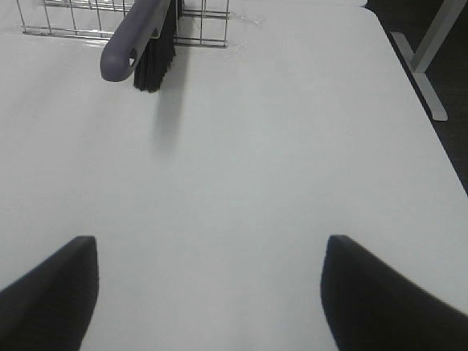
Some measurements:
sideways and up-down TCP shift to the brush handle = left: 6 cm and up: 6 cm
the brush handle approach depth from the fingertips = 31 cm
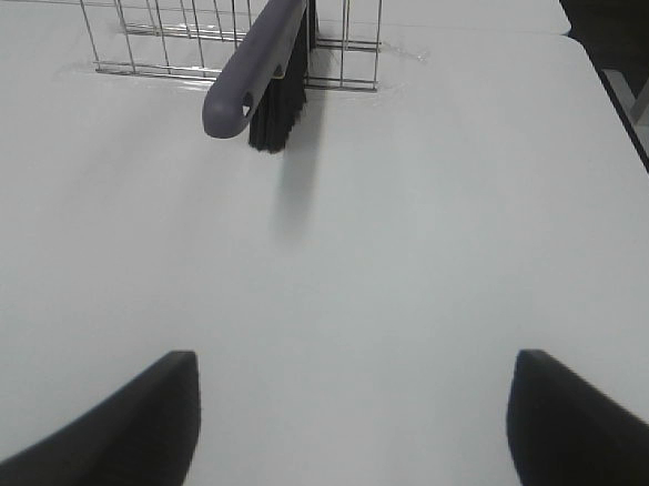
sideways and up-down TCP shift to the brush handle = left: 6 cm and up: 6 cm
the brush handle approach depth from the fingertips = 31 cm
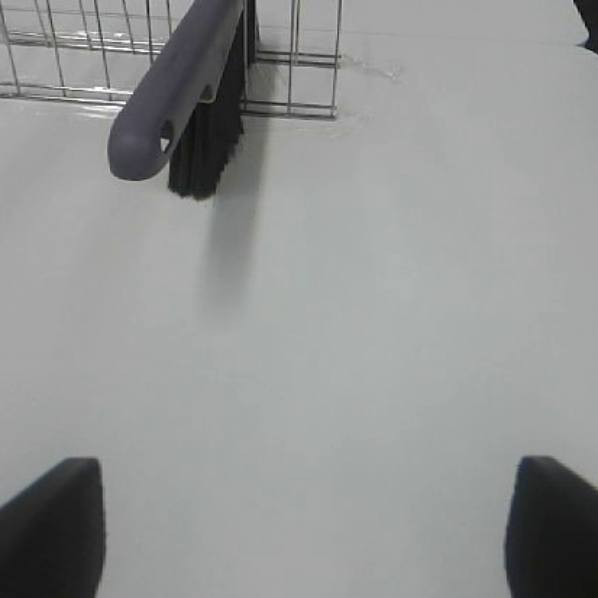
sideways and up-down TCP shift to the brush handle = left: 6 cm and up: 6 cm
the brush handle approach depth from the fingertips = 31 cm
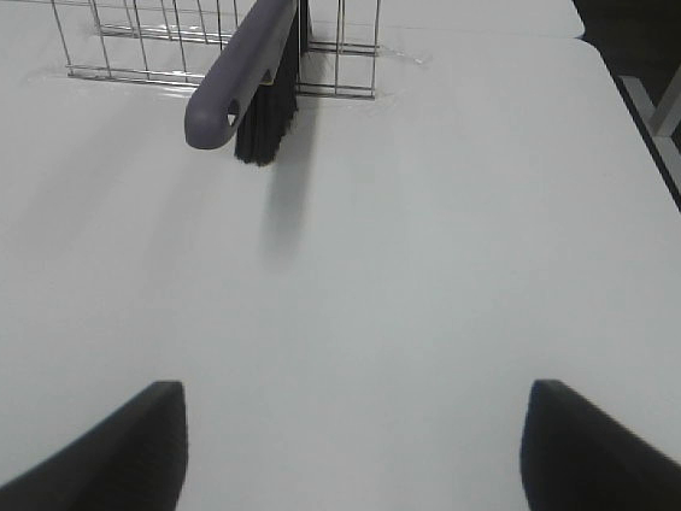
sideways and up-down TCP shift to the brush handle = left: 6 cm and up: 6 cm
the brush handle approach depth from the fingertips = 32 cm
